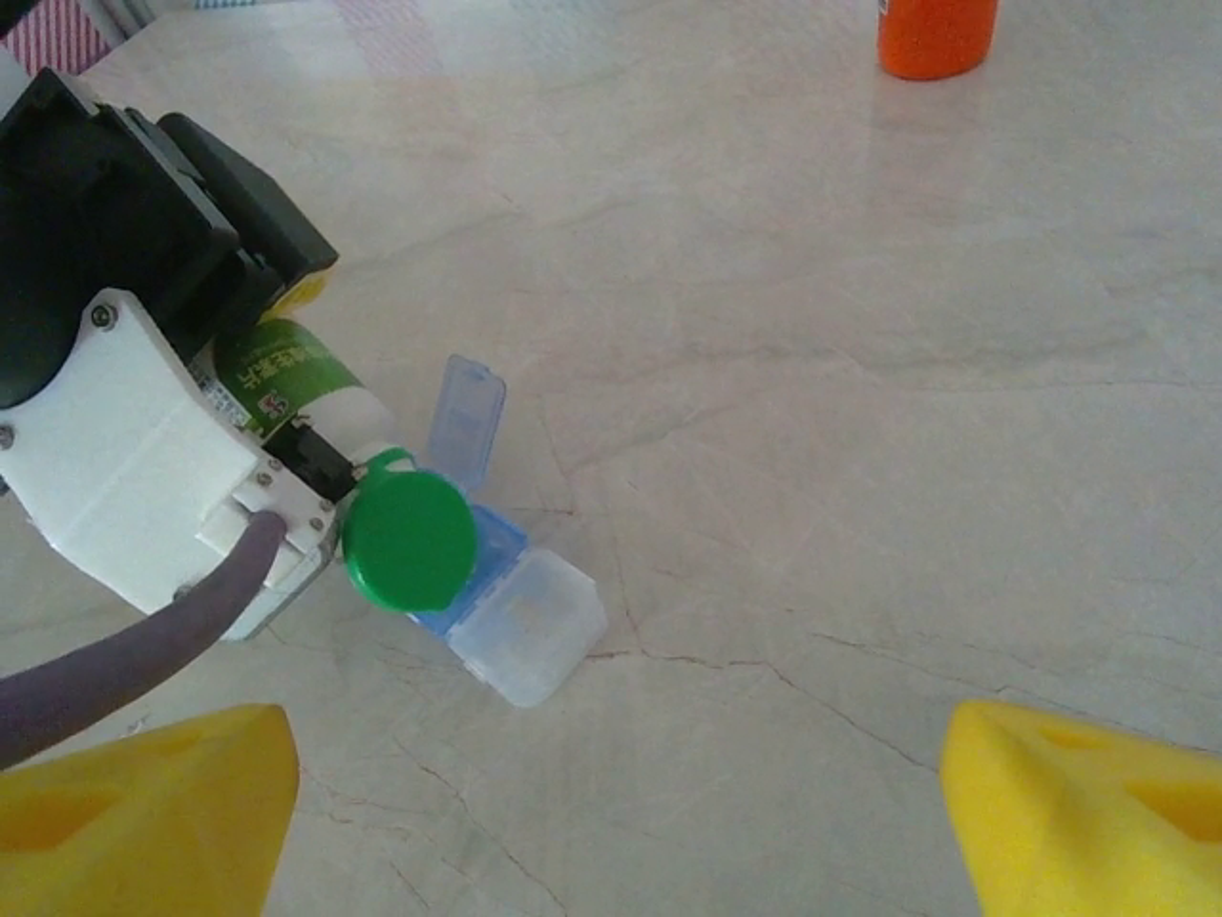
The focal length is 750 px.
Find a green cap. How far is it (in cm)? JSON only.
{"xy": [409, 526], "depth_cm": 19.7}
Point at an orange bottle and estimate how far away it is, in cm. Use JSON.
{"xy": [930, 39], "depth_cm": 34.9}
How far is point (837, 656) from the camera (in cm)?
20.8
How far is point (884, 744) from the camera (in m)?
0.19
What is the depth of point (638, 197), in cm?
35.9
